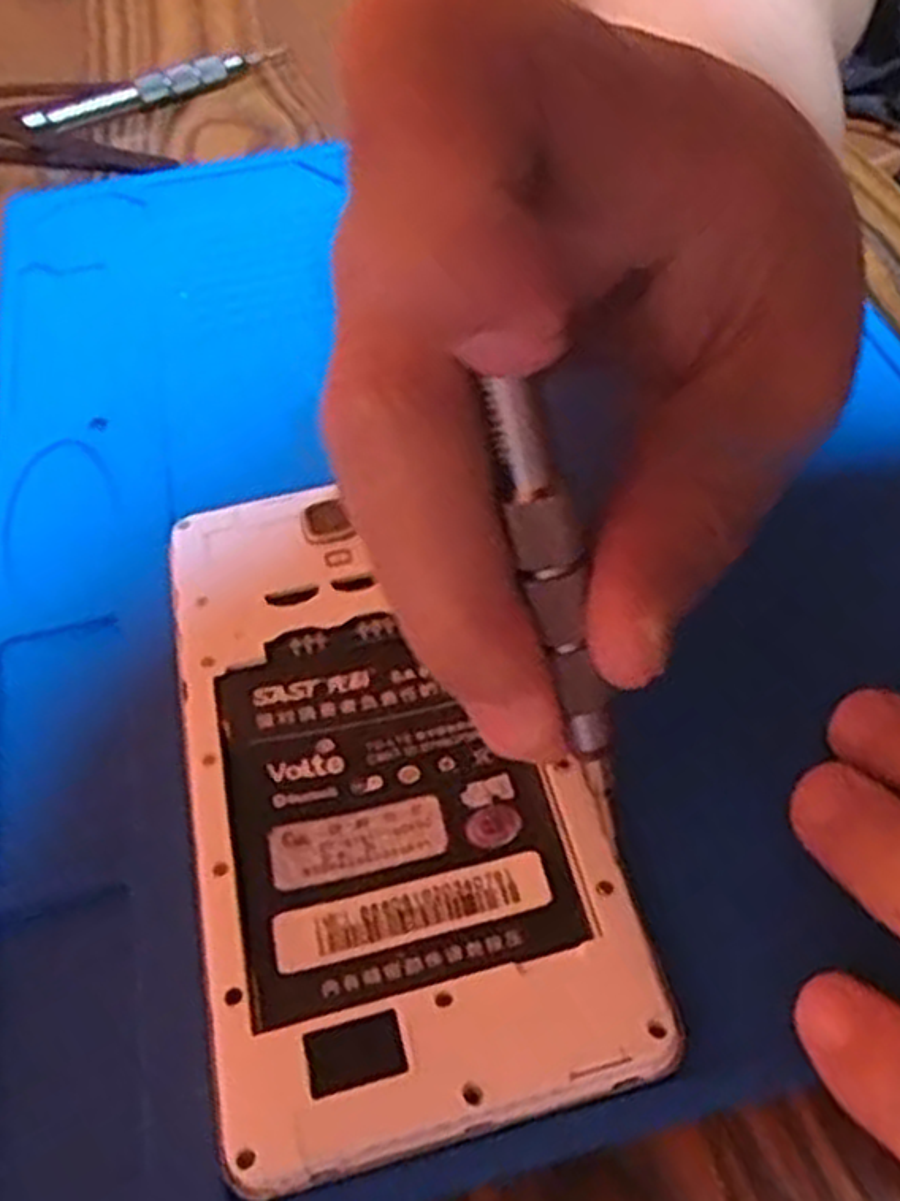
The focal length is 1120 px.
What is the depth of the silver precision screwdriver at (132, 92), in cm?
41.1
